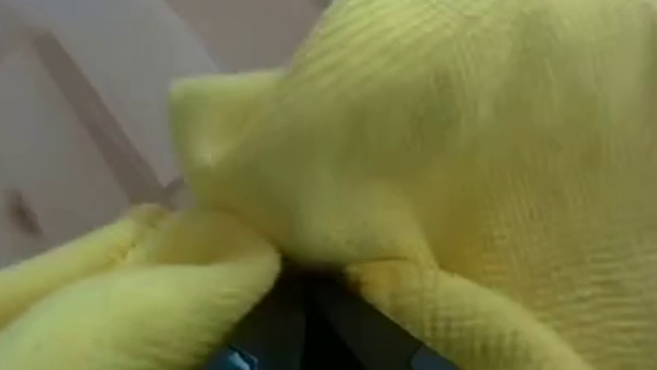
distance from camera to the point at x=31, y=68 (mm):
213
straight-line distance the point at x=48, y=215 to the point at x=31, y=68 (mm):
65
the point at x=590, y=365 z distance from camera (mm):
96
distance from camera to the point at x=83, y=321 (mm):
71
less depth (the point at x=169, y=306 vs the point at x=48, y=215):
point at x=169, y=306
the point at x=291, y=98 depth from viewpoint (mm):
84
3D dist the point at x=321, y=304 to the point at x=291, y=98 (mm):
33
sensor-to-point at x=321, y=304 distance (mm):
89
